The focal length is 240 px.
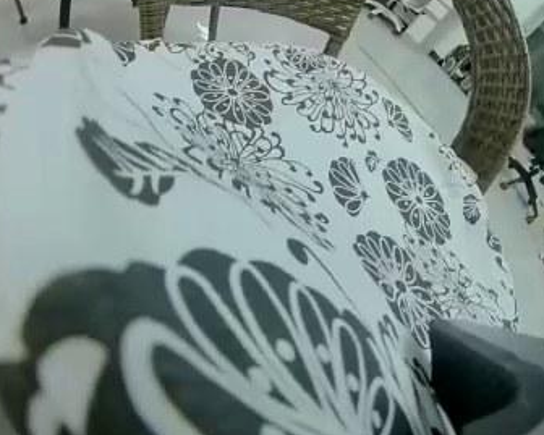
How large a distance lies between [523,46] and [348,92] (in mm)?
243

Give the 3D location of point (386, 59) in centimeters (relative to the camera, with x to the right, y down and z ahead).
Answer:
(75.0, -110.0, 136.1)

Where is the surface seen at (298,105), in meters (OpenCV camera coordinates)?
(0.024, -0.110, 0.225)

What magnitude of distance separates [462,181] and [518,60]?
0.180 meters

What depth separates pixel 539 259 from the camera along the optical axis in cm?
108.8

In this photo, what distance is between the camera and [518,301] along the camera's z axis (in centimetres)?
81.7

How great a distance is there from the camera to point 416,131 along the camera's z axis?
257 mm

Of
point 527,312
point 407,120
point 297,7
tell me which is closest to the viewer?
point 297,7

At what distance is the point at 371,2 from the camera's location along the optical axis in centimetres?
173.4

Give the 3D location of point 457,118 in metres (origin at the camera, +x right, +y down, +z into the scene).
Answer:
(1.368, -0.745, 1.417)

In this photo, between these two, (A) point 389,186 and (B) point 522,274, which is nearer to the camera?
(A) point 389,186

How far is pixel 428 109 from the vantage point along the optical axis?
125.6cm

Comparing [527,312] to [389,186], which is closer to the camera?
[389,186]

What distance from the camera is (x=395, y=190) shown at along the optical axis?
212mm

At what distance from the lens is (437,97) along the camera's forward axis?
1.430 meters

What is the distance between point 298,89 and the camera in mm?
233

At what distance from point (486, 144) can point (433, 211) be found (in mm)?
134

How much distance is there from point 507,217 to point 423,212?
5.185 ft

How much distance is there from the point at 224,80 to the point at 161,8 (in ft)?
0.301

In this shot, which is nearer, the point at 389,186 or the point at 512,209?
the point at 389,186

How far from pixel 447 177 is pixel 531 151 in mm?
1884

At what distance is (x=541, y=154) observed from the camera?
3.359 ft

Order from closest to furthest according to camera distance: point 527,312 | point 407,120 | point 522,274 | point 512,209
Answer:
point 407,120
point 527,312
point 522,274
point 512,209
